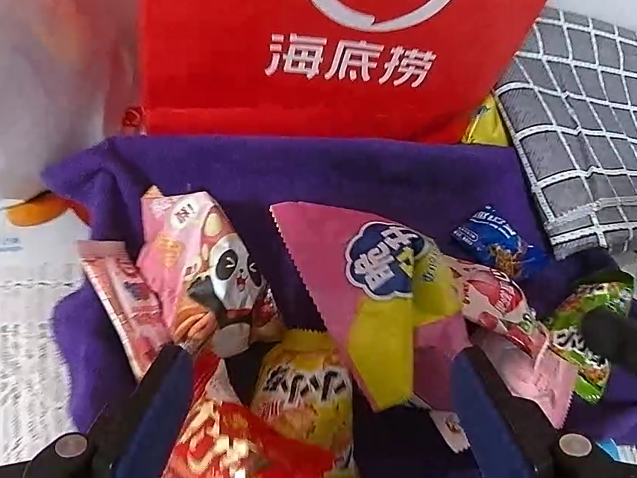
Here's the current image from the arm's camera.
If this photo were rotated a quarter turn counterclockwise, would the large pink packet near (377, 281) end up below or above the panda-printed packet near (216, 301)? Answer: Above.
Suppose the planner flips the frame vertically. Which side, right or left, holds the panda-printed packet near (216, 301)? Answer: Left.
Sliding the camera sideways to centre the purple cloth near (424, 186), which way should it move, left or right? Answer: Right.
